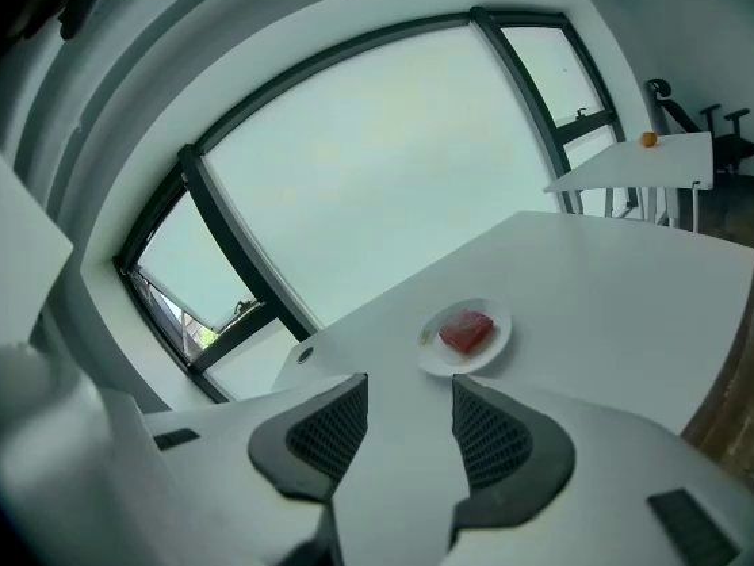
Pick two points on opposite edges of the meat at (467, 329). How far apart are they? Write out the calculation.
Real size ≈ 6.6 cm
Edges: (448, 346), (485, 314)
Size in pixels = √((485 - 448)² + (346 - 314)²) = 49 px
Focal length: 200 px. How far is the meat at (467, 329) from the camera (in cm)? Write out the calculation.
Depth = focal length · real size / size in pixels = 200 · 6.6 / 49 = 26.9 cm
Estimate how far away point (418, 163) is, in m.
0.851
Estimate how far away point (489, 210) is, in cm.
96.5
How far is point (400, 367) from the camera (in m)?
0.303
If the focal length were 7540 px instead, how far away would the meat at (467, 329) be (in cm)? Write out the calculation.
Depth = focal length · real size / size in pixels = 7540 · 6.6 / 49 = 1015.6 cm
